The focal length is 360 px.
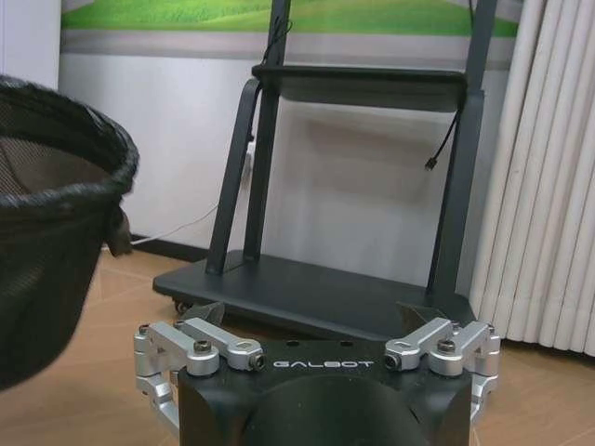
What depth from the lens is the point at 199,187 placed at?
1.24 m

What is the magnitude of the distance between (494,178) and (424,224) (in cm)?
23.5

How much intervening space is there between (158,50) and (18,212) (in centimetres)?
118.0

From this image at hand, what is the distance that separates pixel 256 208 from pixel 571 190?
2.534 feet

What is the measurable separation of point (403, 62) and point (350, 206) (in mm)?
433

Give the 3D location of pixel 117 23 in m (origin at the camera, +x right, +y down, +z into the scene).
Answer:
(-0.613, -0.709, 1.263)

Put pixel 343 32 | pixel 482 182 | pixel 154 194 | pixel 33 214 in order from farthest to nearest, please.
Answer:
pixel 154 194 > pixel 343 32 > pixel 482 182 > pixel 33 214

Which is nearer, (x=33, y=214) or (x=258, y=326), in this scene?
(x=33, y=214)

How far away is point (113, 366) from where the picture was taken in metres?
0.60

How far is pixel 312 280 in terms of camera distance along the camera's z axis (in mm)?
938

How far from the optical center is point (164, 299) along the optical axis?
91.0cm

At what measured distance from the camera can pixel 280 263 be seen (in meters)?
1.07

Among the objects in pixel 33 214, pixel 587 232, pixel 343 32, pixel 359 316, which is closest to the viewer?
pixel 33 214

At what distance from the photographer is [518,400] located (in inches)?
25.76

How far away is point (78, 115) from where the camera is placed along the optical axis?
40.1cm

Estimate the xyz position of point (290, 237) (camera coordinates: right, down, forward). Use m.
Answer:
(-0.007, 0.038, 1.164)

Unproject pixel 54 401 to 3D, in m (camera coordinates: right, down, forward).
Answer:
(-0.330, 0.245, 0.500)

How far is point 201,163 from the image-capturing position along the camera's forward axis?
1.23m

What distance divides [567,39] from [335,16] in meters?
0.58

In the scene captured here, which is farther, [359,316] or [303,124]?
[303,124]

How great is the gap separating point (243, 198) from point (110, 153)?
791mm

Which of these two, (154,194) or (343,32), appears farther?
(154,194)

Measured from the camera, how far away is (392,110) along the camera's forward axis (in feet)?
3.40
